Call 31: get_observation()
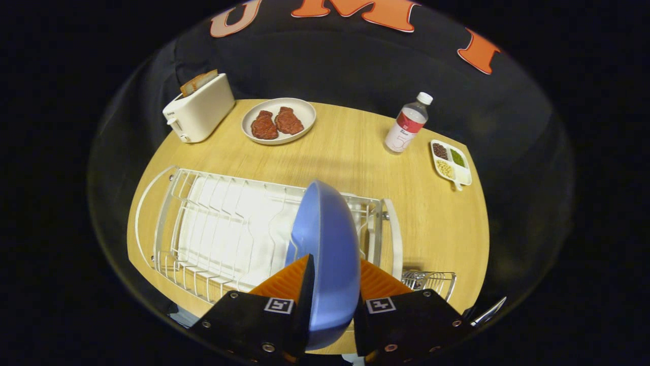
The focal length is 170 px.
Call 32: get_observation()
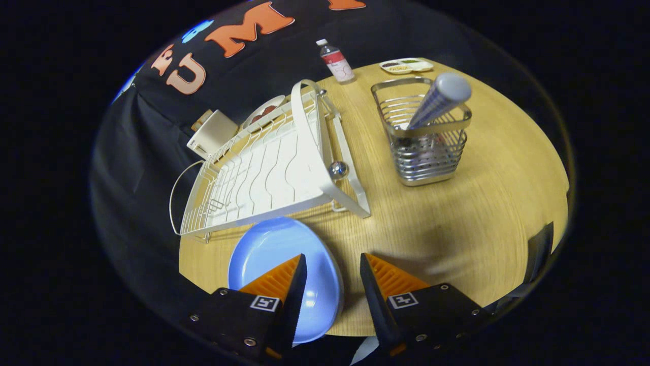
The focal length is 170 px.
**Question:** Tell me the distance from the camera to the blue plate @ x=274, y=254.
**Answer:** approx. 20 centimetres

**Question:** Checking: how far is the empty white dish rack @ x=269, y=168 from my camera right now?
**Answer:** approx. 31 centimetres

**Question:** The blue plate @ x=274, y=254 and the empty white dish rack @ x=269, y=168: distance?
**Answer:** approx. 19 centimetres

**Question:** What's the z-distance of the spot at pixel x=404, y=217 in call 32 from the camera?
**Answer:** approx. 17 centimetres

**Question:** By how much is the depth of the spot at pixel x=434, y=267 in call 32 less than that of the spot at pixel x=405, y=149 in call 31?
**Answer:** 26 centimetres

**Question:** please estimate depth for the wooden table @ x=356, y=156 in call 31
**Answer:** approx. 36 centimetres

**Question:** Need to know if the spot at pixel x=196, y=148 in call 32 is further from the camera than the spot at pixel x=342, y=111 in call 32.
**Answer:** yep

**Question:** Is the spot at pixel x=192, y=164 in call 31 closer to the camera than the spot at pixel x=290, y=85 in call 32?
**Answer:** yep

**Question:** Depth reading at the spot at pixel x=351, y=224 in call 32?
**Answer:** approx. 19 centimetres

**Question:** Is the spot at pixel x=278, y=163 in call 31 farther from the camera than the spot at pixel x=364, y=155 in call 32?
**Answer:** yep

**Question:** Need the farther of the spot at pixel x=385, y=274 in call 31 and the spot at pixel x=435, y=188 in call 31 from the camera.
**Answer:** the spot at pixel x=435, y=188 in call 31

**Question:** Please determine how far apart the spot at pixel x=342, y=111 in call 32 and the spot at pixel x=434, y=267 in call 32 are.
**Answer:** approx. 34 centimetres

